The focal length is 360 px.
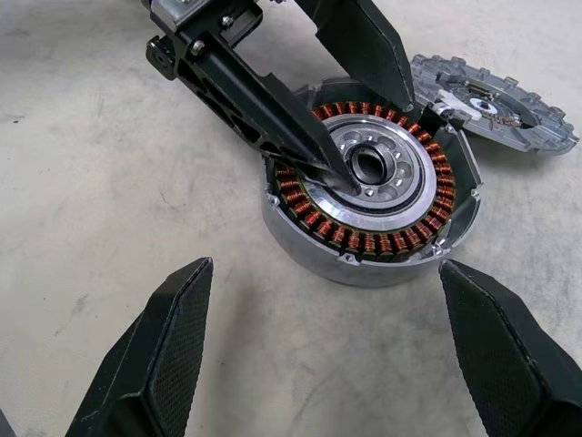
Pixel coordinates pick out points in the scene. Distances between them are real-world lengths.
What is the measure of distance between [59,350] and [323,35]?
157 millimetres

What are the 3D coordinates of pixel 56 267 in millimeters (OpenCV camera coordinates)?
(-89, 20, 138)

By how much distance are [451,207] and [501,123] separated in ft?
0.216

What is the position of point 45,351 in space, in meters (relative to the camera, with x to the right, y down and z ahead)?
(-0.083, 0.047, 0.123)

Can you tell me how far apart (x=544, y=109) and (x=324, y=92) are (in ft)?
0.423

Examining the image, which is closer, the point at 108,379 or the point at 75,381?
the point at 108,379

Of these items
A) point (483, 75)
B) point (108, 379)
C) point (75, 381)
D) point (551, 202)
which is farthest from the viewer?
point (483, 75)

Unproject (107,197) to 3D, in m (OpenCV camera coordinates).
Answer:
(-0.078, -0.008, 0.155)

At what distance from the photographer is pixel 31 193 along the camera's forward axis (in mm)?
153

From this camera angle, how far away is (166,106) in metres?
0.183

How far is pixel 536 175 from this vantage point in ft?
0.609

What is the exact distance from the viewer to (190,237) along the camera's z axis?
5.89 inches

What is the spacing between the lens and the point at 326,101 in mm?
166

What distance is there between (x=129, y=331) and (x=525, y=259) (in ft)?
0.538

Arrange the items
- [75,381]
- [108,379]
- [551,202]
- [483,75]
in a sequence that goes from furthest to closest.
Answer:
1. [483,75]
2. [551,202]
3. [75,381]
4. [108,379]

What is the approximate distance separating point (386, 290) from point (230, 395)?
71mm

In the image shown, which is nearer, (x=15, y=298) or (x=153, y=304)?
(x=153, y=304)

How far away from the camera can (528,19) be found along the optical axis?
0.871 ft

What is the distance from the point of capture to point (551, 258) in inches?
6.35

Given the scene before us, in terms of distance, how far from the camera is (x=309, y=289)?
14.4cm

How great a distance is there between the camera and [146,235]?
148 millimetres

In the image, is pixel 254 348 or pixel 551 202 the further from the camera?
pixel 551 202

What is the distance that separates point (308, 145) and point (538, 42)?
233 millimetres
